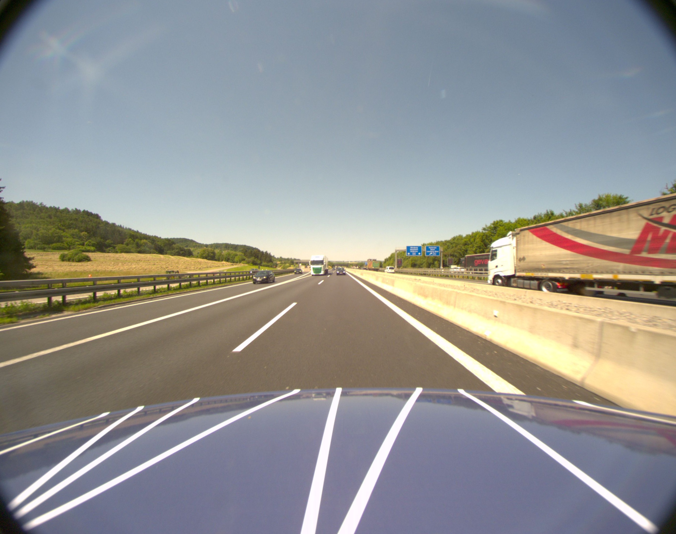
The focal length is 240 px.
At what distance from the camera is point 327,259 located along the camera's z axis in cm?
5626

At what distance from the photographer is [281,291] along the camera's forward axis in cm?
1669

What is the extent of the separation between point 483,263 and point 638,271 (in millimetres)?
38919

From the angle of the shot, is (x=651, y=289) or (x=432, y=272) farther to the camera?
(x=432, y=272)

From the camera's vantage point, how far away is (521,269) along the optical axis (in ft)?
48.7

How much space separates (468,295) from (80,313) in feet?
51.9

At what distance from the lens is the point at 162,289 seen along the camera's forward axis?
1736 centimetres

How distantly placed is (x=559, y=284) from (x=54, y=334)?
20451 millimetres

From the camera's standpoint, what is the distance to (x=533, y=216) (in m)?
55.6

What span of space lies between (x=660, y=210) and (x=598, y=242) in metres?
2.18

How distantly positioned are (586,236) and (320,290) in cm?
1428

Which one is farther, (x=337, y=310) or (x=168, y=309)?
(x=168, y=309)

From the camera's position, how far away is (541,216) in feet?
178

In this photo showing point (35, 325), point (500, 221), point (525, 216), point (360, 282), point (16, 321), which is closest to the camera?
point (35, 325)

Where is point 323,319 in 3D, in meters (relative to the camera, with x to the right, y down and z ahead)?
(-0.51, 1.58, 7.60)

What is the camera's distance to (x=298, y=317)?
8.03 m

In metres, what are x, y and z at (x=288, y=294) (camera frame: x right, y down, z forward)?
(-3.26, 1.55, 15.07)

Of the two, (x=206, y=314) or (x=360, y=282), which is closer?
(x=206, y=314)

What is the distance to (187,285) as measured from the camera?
20107 mm

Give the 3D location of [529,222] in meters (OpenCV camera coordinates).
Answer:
(44.84, -11.01, 55.91)

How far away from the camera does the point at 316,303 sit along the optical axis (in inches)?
433

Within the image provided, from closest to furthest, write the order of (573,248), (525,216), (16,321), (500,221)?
(16,321) → (573,248) → (525,216) → (500,221)

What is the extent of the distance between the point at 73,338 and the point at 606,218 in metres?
19.1
